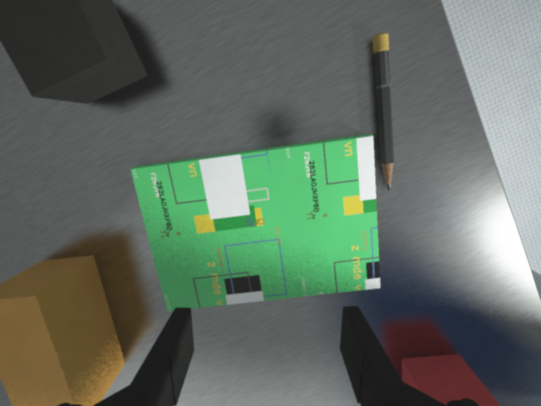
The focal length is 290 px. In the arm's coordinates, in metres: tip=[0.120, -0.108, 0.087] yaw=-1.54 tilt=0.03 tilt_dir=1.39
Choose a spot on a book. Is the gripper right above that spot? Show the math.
Book: pixel (263, 222)
Going straight down, the gripper lands at: (271, 233)
Gap right in the image ≈ -0.007 m
Gap up in the image ≈ 0.009 m
Image right, in the arm's axes = (cos(yaw), sin(yaw)) = (cos(-1.54), sin(-1.54)) = (0.031, -1.000)
Image up, in the arm's axes = (-sin(yaw), cos(yaw)) = (1.000, 0.031)
Move = gap right × image right + gap up × image up = -0.007 × (0.031, -1.000) + 0.009 × (1.000, 0.031) = (0.009, 0.007) m
Goal = tip + move = (0.120, -0.108) + (0.009, 0.007) = (0.129, -0.101) m
Distance to move = √(0.009² + 0.007²) = 0.011 m
Lined up (within 0.02 m)? 0.011 < 0.02, so yes
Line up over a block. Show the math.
Block: pixel (57, 335)
Going straight down, the gripper lands at: (271, 233)
Gap right in the image ≈ -0.155 m
Gap up in the image ≈ -0.063 m
Image right, in the arm's axes = (cos(yaw), sin(yaw)) = (cos(-1.54), sin(-1.54)) = (0.031, -1.000)
Image up, in the arm's axes = (-sin(yaw), cos(yaw)) = (1.000, 0.031)
Move = gap right × image right + gap up × image up = -0.155 × (0.031, -1.000) + (-0.063) × (1.000, 0.031) = (-0.068, 0.153) m
Goal = tip + move = (0.120, -0.108) + (-0.068, 0.153) = (0.052, 0.045) m
Distance to move = √((-0.068)² + 0.153²) = 0.167 m
Lined up before moving (within 0.02 m)? 0.167 ≥ 0.02, so no
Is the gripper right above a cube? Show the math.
Cube: pixel (445, 379)
Going straight down, the gripper lands at: (271, 233)
Gap right in the image ≈ 0.153 m
Gap up in the image ≈ -0.128 m
Image right, in the arm's axes = (cos(yaw), sin(yaw)) = (cos(-1.54), sin(-1.54)) = (0.031, -1.000)
Image up, in the arm's axes = (-sin(yaw), cos(yaw)) = (1.000, 0.031)
Move = gap right × image right + gap up × image up = 0.153 × (0.031, -1.000) + (-0.128) × (1.000, 0.031) = (-0.123, -0.157) m
Goal = tip + move = (0.120, -0.108) + (-0.123, -0.157) = (-0.003, -0.265) m
Distance to move = √((-0.123)² + (-0.157)²) = 0.199 m
Lined up (within 0.02 m)? 0.199 ≥ 0.02, so no
